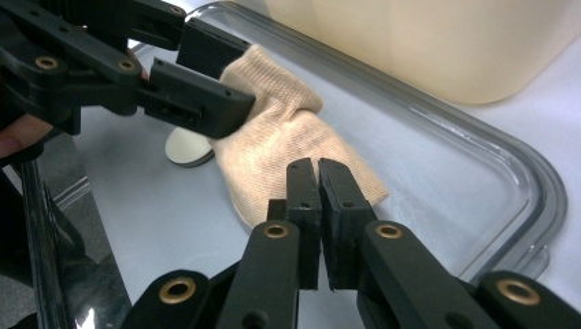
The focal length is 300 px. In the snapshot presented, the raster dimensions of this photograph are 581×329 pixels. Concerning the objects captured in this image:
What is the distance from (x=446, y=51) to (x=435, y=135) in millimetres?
37

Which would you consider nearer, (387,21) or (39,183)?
(387,21)

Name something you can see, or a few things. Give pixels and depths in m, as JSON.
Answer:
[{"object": "beige sock", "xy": [288, 145], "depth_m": 0.111}]

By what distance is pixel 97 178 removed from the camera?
0.181 m

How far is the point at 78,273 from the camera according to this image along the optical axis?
0.472 feet

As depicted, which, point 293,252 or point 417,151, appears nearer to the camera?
point 293,252

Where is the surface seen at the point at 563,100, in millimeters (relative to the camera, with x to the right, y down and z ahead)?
(123, -29, 133)

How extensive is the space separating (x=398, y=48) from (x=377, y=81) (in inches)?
0.87

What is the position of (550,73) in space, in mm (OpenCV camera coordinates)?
(126, -44, 143)

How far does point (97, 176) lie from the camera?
183 mm

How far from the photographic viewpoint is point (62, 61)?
4.07 inches

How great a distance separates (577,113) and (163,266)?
0.639ft

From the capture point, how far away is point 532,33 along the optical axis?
108mm

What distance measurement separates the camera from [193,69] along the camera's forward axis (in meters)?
0.159

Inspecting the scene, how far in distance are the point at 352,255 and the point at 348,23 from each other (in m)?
0.135

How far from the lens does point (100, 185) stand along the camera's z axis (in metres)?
0.177

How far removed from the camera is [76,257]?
0.150 meters

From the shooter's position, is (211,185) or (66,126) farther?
(211,185)
